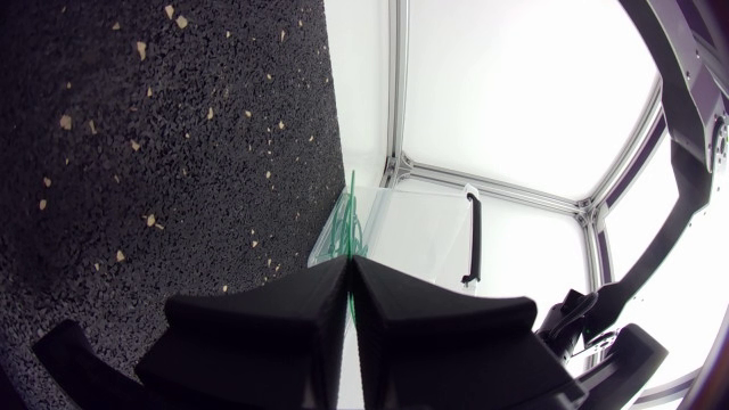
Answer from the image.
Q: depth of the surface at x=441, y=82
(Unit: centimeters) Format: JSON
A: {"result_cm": 58.2}
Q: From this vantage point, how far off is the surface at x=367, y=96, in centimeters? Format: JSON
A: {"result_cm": 42.8}
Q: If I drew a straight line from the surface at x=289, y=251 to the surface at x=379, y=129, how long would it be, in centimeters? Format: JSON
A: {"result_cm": 44.5}
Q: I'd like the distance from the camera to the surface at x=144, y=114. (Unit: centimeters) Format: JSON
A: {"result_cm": 7.2}
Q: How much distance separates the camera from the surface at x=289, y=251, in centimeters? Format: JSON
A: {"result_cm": 23.1}
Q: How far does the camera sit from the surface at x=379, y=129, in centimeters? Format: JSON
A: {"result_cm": 60.7}
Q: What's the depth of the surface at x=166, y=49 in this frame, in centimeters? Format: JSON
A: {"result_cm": 7.2}
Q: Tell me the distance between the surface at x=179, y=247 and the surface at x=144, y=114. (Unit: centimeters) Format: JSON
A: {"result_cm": 6.6}
